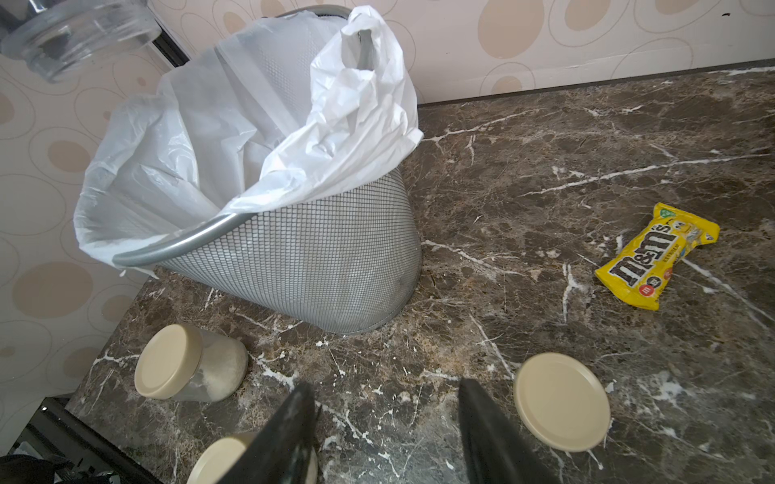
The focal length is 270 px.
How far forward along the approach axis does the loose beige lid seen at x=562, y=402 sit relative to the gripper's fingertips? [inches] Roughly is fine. Something like 4 in.
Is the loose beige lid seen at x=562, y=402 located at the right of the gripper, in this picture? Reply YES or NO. YES
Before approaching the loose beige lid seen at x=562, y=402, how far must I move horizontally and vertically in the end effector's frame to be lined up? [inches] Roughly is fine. Go 7 in right and 7 in down.
